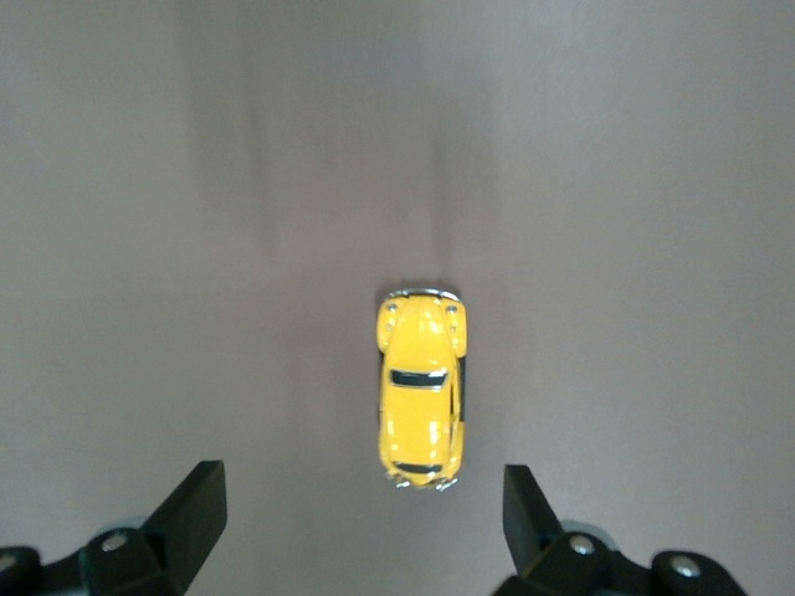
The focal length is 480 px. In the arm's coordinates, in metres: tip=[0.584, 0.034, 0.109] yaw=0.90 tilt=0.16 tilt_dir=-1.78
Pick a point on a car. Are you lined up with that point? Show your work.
Car: at (422, 388)
Spot straight below the gripper: (399, 391)
Gap right in the image ≈ 0.011 m
Gap up in the image ≈ 0.002 m
Image right, in the arm's axes = (cos(yaw), sin(yaw)) = (cos(0.90), sin(0.90)) = (0.622, 0.783)
Image up, in the arm's axes = (-sin(yaw), cos(yaw)) = (-0.783, 0.622)
Move = gap right × image right + gap up × image up = 0.011 × (0.622, 0.783) + 0.002 × (-0.783, 0.622) = (0.005, 0.010) m
Target = tip + move = (0.584, 0.034) + (0.005, 0.010) = (0.589, 0.044) m
Length of the move = √(0.005² + 0.010²) = 0.011 m
Lined up (within 0.02 m)? 0.011 < 0.02, so yes
